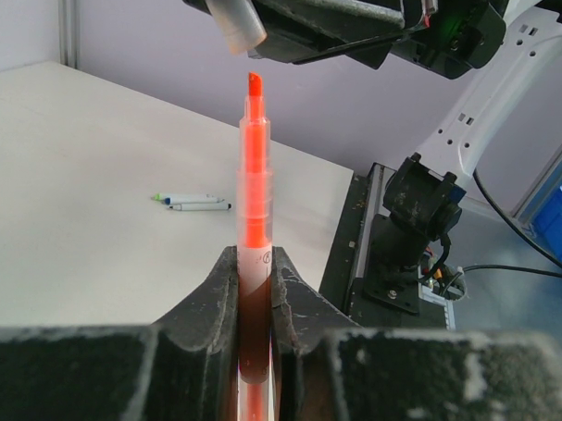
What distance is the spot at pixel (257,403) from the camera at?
Approximately 11.1 centimetres
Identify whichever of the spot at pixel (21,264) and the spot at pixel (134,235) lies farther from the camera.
The spot at pixel (134,235)
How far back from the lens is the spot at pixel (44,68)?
Approximately 80.6 centimetres
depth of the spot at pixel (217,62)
Approximately 80.8 centimetres
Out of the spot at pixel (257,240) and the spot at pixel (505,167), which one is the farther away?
The spot at pixel (505,167)
